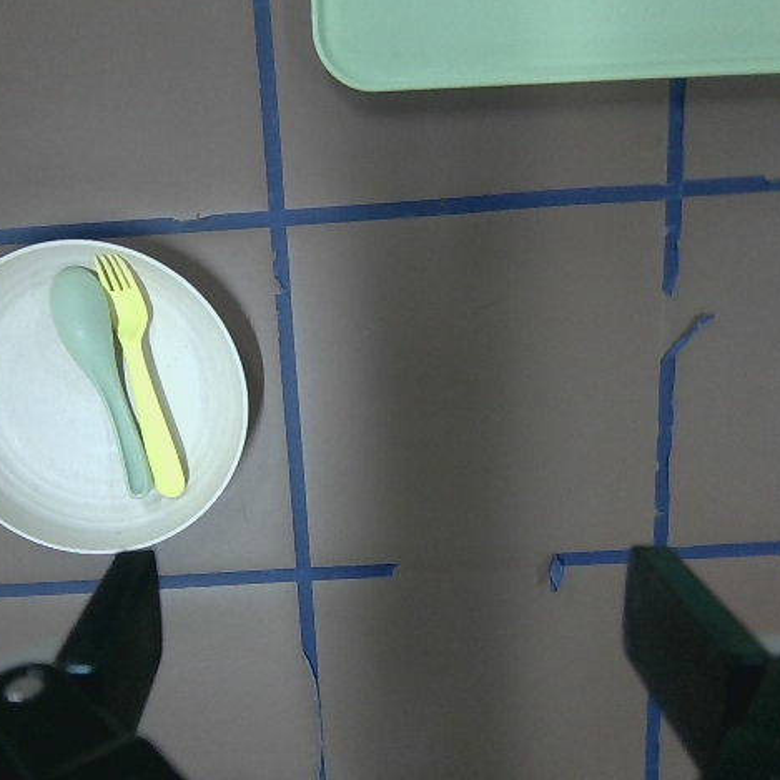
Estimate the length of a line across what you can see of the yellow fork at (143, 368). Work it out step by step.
True size: about 15.8 cm
Edge pixels: (113, 255), (177, 496)
Size in the image = sqrt((177 - 113)^2 + (496 - 255)^2) = 249 px
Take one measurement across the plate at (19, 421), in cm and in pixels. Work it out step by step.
True size: about 20.2 cm
Edge pixels: (86, 240), (86, 552)
Size in the image = 552 - 240 = 312 px
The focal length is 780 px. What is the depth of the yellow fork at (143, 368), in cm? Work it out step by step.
Depth = focal length * true size / size in the image = 780 * 15.8 / 249 = 49.5 cm
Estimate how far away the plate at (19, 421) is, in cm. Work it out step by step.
Depth = focal length * true size / size in the image = 780 * 20.2 / 312 = 50.5 cm
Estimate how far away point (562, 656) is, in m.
0.54
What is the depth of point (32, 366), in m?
0.50
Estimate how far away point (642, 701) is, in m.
0.54
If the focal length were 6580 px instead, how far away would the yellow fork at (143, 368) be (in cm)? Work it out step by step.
Depth = focal length * true size / size in the image = 6580 * 15.8 / 249 = 417.5 cm
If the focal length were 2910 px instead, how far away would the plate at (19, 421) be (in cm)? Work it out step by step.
Depth = focal length * true size / size in the image = 2910 * 20.2 / 312 = 188.4 cm
